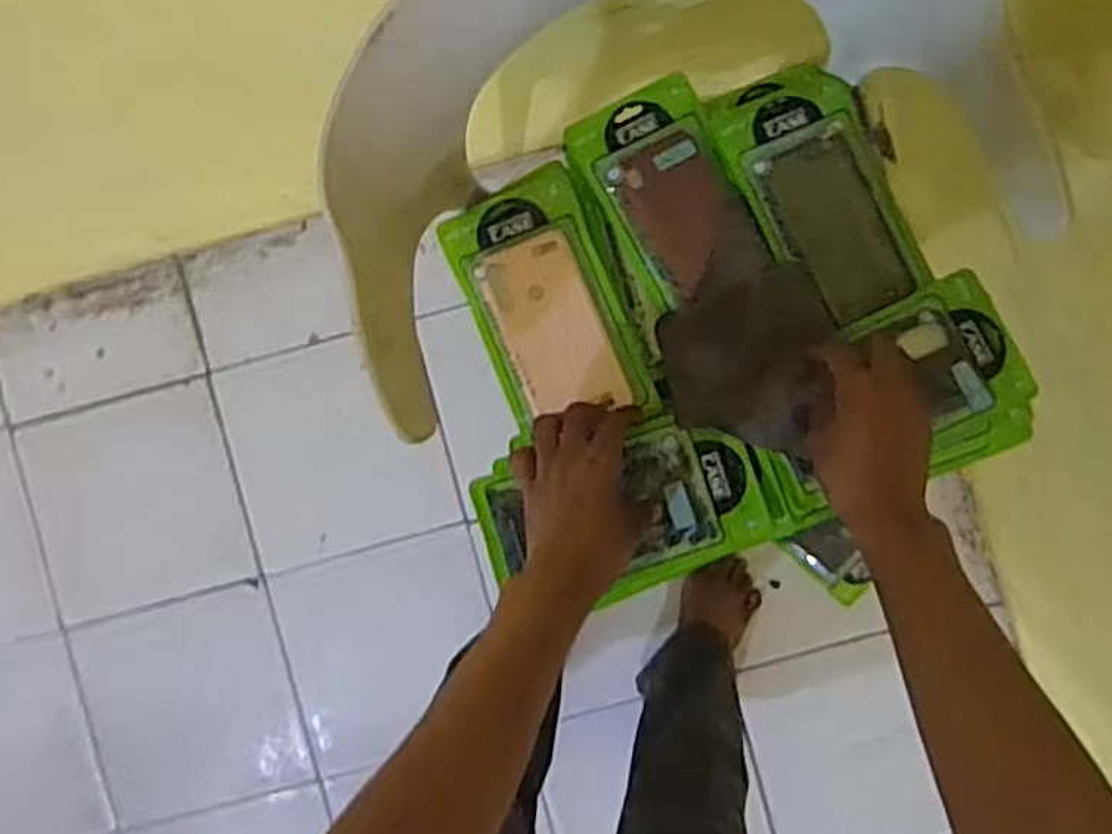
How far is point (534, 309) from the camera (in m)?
0.722
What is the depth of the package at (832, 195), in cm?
74.5
